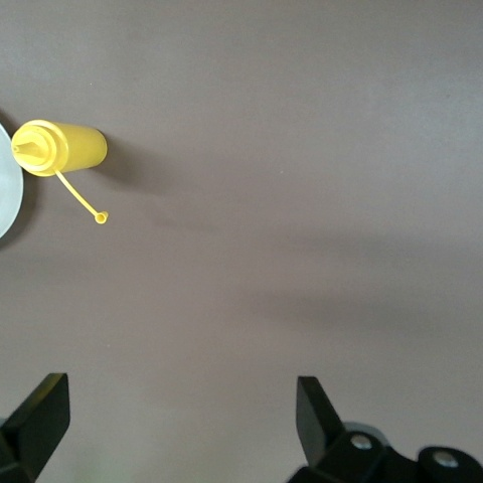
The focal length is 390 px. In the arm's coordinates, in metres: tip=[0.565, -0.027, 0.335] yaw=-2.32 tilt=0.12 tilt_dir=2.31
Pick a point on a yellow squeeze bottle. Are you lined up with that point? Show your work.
Yellow squeeze bottle: at (49, 148)
Where the gripper would land: (202, 229)
Error right in the image ≈ -0.123 m
Error up in the image ≈ 0.099 m
Image right, in the arm's axes = (cos(yaw), sin(yaw)) = (cos(-2.32), sin(-2.32)) = (-0.681, -0.732)
Image up, in the arm's axes = (-sin(yaw), cos(yaw)) = (0.732, -0.681)
Move = error right × image right + error up × image up = -0.123 × (-0.681, -0.732) + 0.099 × (0.732, -0.681) = (0.156, 0.023) m
New position = tip + move = (0.565, -0.027) + (0.156, 0.023) = (0.721, -0.004) m
Length of the move = √(0.156² + 0.023²) = 0.158 m
Lined up (within 0.02 m)? 0.158 ≥ 0.02, so no
